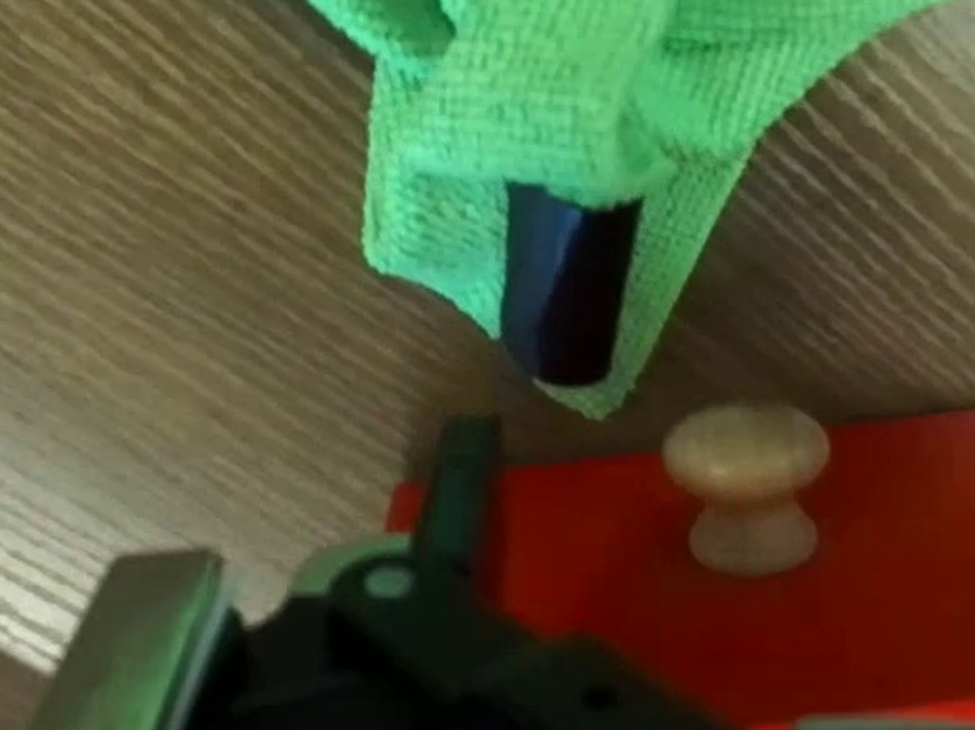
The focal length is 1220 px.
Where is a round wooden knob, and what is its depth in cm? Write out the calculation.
Pixel: (740, 449)
Edges: (745, 405), (745, 574)
Size in pixels = 574 - 405 = 169 px
Real size ≈ 2.5 cm
Depth = focal length * real size / size in pixels = 1220 * 2.5 / 169 = 18.0 cm
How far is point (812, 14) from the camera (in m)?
0.179
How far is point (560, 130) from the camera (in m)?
0.155
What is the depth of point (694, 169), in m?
0.200
